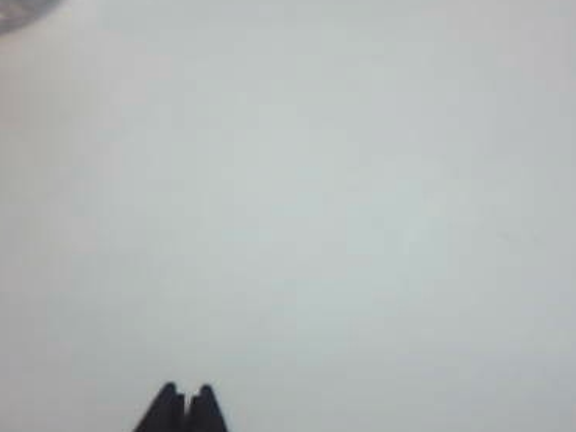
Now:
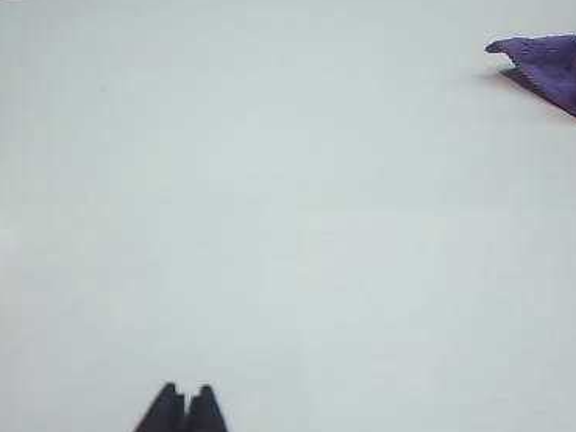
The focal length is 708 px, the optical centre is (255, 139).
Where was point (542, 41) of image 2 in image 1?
out of view
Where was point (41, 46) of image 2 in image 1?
out of view
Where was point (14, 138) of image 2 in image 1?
out of view
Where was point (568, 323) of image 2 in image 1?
out of view
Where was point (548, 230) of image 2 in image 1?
out of view
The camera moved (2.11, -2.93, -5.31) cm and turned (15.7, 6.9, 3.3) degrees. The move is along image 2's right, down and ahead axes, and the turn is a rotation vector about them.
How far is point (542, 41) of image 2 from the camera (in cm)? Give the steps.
Match in image 1: out of view, so can't triangulate
Depth ≈ 41.7 cm
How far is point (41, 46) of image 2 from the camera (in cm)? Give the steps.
Match in image 1: out of view, so can't triangulate
Depth ≈ 56.9 cm
